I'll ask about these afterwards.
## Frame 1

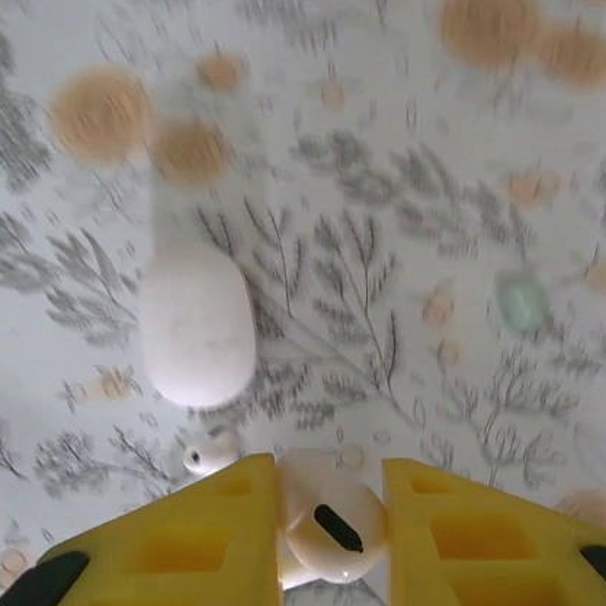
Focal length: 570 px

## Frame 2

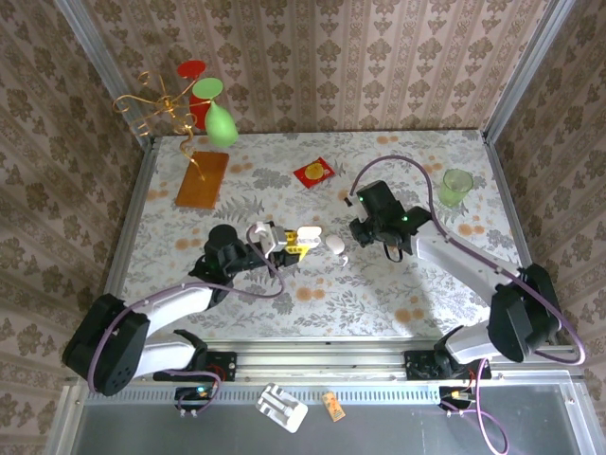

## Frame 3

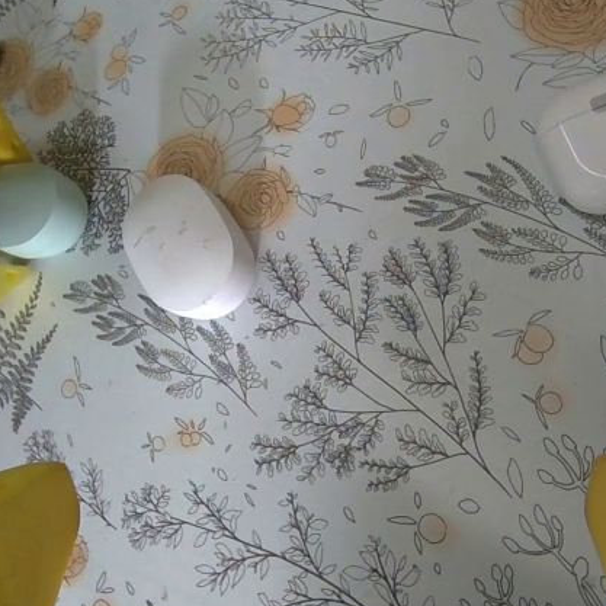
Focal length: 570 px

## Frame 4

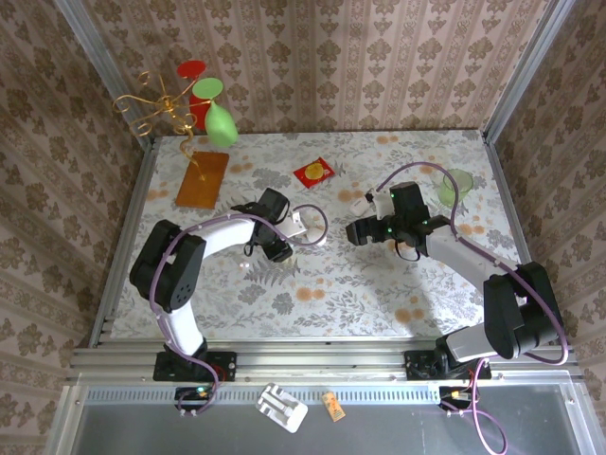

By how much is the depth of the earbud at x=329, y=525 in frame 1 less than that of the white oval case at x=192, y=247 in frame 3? 4.9 inches.
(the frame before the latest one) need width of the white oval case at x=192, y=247 1.7 inches.
